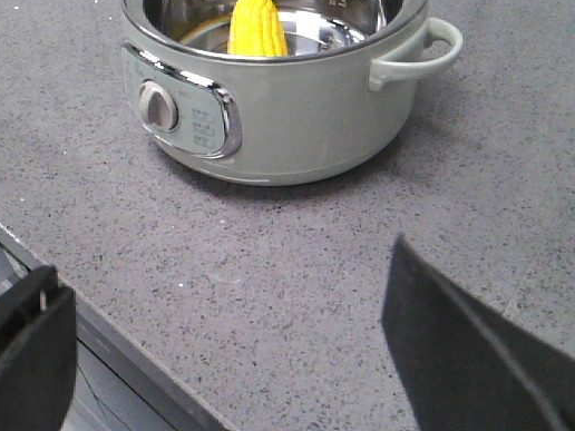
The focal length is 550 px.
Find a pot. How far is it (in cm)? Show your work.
Pixel: (296, 118)
Edges: (122, 50), (459, 50)
Span in pixels = 459 - 122 = 337 px
Physical span ≈ 23.6 cm
Depth = focal length · physical span / span in pixels = 550 · 23.6 / 337 = 38.5 cm
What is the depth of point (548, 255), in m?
0.39
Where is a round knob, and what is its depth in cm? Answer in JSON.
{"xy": [157, 107], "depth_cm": 40.3}
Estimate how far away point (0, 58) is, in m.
0.62
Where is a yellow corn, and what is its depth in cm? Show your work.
Pixel: (256, 35)
Edges: (231, 22), (279, 22)
Span in pixels = 279 - 231 = 48 px
Physical span ≈ 4.1 cm
Depth = focal length · physical span / span in pixels = 550 · 4.1 / 48 = 47.0 cm
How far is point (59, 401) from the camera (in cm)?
10.8
